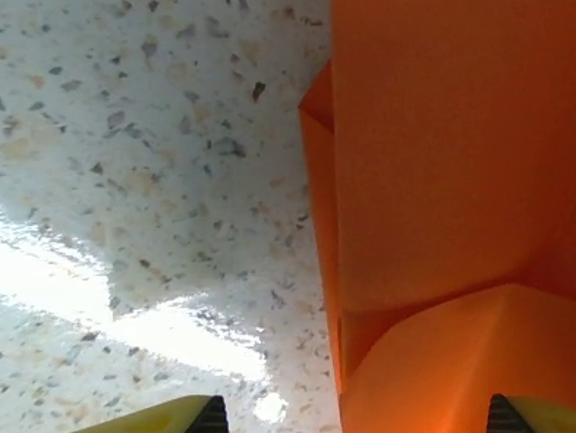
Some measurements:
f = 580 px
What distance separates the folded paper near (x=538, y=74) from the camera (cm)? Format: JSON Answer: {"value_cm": 10.3}
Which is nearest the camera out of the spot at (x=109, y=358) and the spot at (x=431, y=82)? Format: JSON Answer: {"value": "spot at (x=431, y=82)"}
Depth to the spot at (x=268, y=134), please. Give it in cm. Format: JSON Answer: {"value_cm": 11.1}
